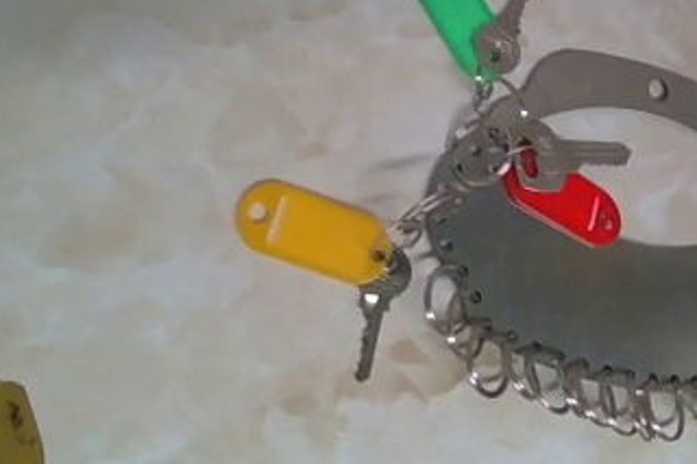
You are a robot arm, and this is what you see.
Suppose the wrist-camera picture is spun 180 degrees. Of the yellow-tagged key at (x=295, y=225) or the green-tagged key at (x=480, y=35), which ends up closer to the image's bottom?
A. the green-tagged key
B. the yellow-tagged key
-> A.
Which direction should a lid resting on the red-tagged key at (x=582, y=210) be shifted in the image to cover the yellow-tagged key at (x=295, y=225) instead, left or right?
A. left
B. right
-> A.
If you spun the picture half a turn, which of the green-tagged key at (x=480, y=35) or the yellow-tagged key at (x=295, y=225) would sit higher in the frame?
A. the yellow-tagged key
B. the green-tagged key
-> A.
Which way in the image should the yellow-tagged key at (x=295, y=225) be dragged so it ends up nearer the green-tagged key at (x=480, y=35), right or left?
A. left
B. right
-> B.
